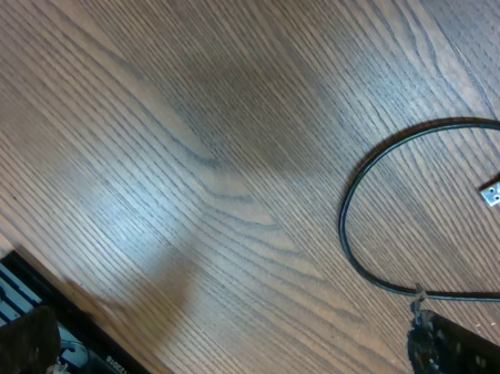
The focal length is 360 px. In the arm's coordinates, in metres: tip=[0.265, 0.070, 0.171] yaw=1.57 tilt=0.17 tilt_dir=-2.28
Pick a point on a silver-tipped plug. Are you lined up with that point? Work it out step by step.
Silver-tipped plug: at (498, 194)
Spot straight below the gripper: (266, 164)
Offset right in the image ≈ 0.157 m
Offset up in the image ≈ -0.012 m
Image right, in the arm's axes = (cos(yaw), sin(yaw)) = (cos(1.57), sin(1.57)) = (0.001, 1.000)
Image up, in the arm's axes = (-sin(yaw), cos(yaw)) = (-1.000, 0.001)
Move = offset right × image right + offset up × image up = 0.157 × (0.001, 1.000) + (-0.012) × (-1.000, 0.001) = (0.012, 0.157) m
Target = tip + move = (0.265, 0.070) + (0.012, 0.157) = (0.277, 0.227) m
Length of the move = √(0.012² + 0.157²) = 0.157 m
Lined up (within 0.02 m)? 0.157 ≥ 0.02, so no
